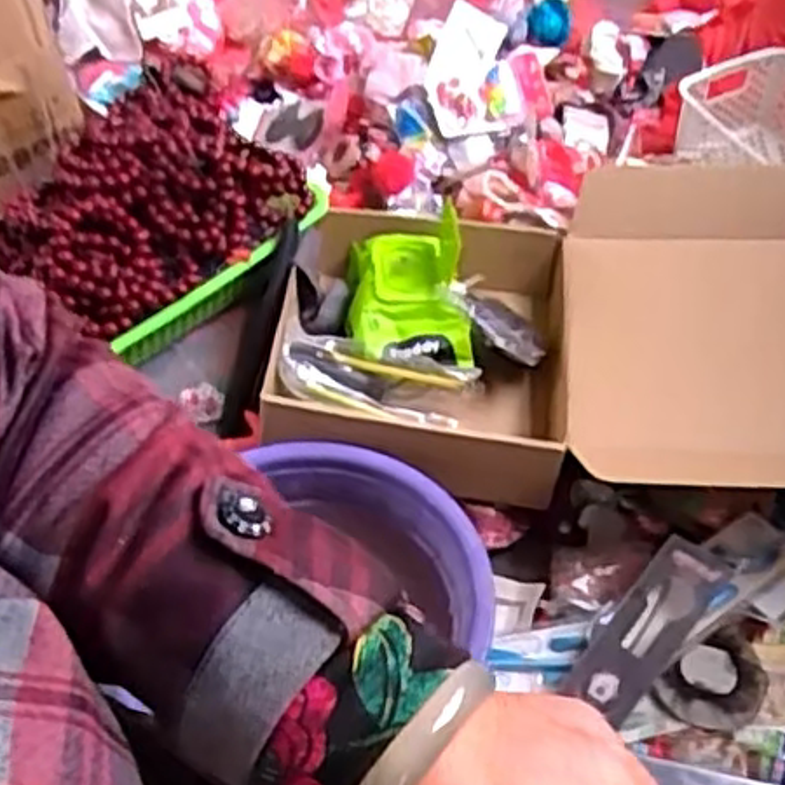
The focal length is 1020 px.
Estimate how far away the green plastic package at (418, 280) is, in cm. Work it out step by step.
Edges: (448, 204), (448, 368)
Physical size ≈ 16.5 cm
Size in pixels = 368 - 204 = 164 px
Depth = focal length * physical size / size in pixels = 1020 * 16.5 / 164 = 102.6 cm
